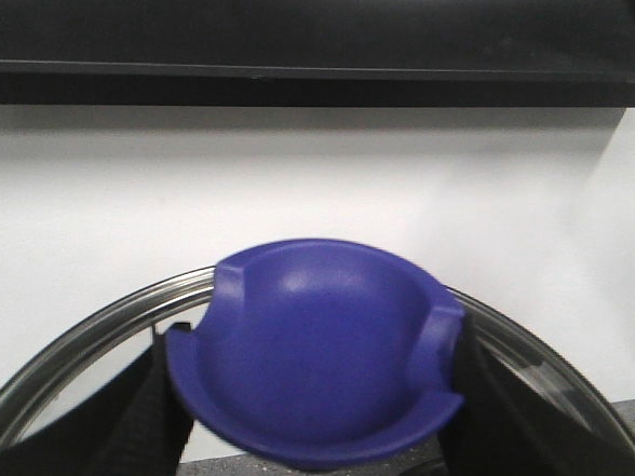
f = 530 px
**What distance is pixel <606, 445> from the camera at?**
about 7.3 cm

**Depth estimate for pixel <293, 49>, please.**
about 29.1 cm

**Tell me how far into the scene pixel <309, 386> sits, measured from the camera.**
about 11.3 cm

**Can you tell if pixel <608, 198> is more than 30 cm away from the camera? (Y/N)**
Y

